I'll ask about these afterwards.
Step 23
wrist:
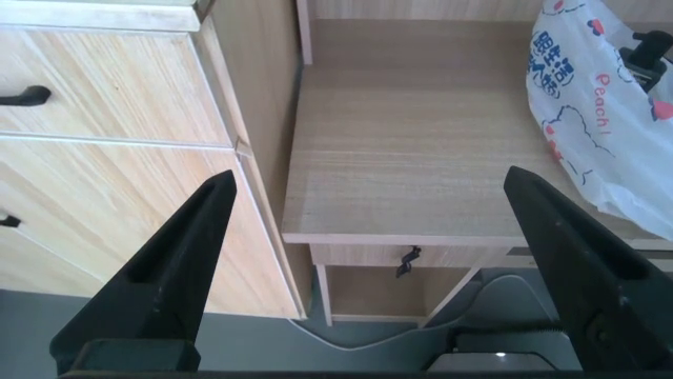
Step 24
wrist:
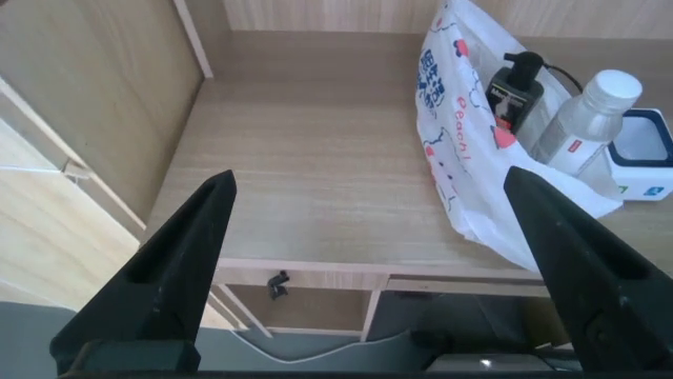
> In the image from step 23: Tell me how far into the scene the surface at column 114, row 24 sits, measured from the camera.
About 0.246 metres.
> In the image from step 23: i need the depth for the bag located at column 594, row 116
About 0.412 metres.
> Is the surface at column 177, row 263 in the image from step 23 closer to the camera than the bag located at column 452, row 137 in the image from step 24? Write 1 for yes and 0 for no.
1
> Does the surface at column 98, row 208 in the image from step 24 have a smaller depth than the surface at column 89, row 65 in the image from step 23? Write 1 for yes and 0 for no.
0
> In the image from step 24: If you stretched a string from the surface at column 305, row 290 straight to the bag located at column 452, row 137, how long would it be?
About 0.695 metres.
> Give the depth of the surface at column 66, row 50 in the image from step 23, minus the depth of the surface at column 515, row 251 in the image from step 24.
-0.105 metres.
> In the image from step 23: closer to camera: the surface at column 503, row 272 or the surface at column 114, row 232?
The surface at column 114, row 232.
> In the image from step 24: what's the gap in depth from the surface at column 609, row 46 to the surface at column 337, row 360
About 0.335 metres.
